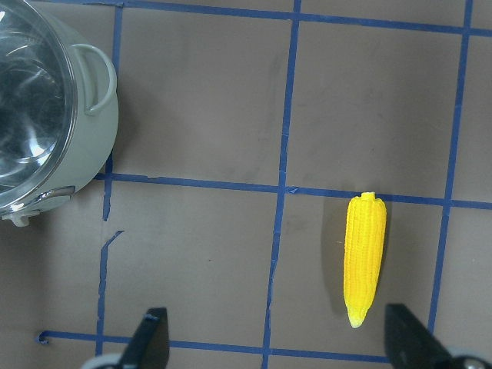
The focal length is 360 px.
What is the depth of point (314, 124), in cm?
49.2
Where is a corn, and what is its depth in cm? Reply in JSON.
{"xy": [364, 258], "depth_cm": 46.1}
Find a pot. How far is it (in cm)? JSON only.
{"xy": [84, 131], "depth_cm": 37.2}
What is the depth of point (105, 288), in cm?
50.9
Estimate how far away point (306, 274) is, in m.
0.507
